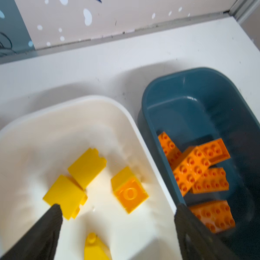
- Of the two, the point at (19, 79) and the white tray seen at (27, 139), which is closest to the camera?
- The white tray seen at (27, 139)
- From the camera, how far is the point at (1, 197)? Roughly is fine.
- About 13 centimetres
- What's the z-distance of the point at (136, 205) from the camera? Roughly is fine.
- About 18 centimetres
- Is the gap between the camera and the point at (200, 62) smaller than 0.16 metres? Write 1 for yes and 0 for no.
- 0
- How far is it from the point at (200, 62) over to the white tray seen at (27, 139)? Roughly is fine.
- About 36 centimetres
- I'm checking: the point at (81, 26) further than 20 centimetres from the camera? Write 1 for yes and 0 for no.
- 1
